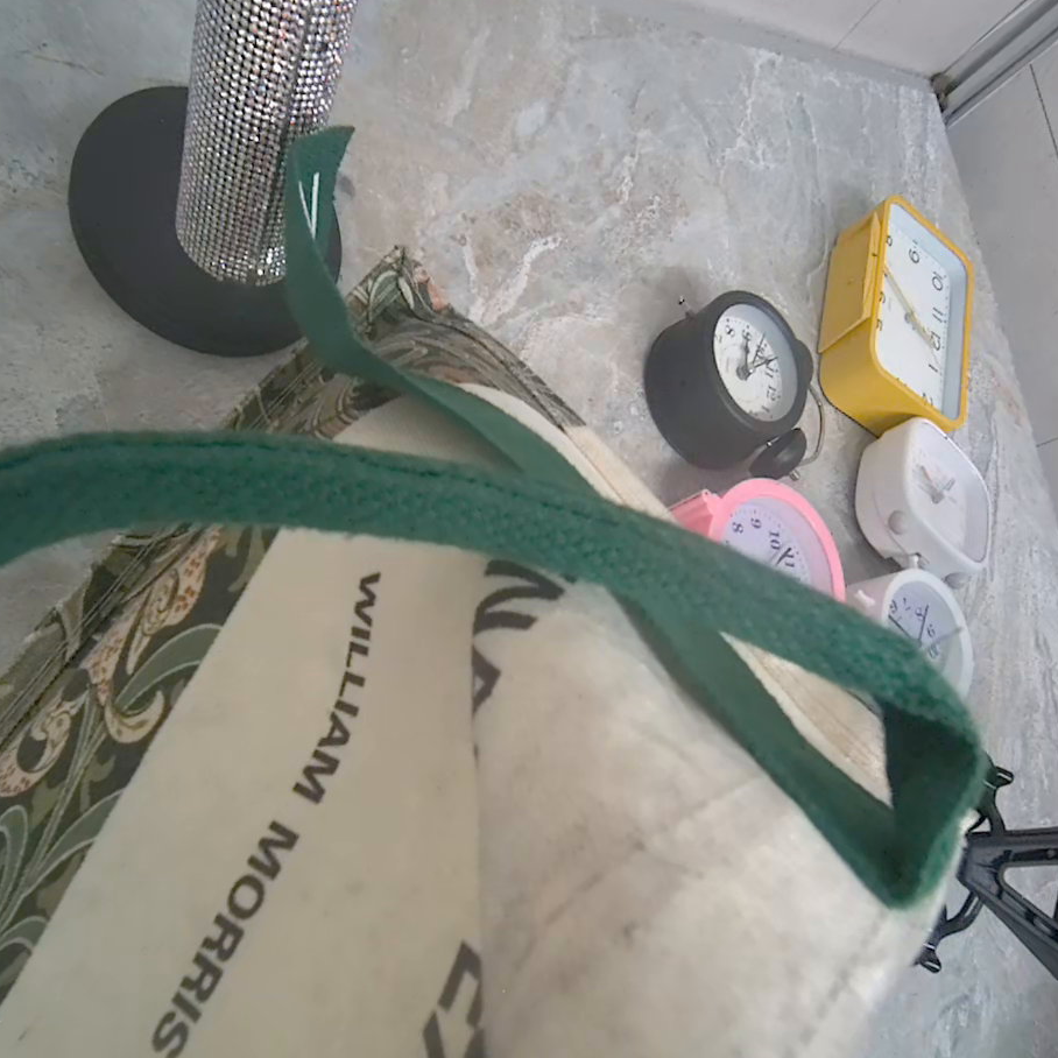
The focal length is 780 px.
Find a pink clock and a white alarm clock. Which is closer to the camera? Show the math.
Pink clock: pixel (754, 517), depth ≈ 45.4 cm
White alarm clock: pixel (917, 498), depth ≈ 51.3 cm
Comparison: 45.4 < 51.3
Closer: pink clock
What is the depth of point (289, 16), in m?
0.193
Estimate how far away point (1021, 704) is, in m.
0.580
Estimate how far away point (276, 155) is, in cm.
22.3
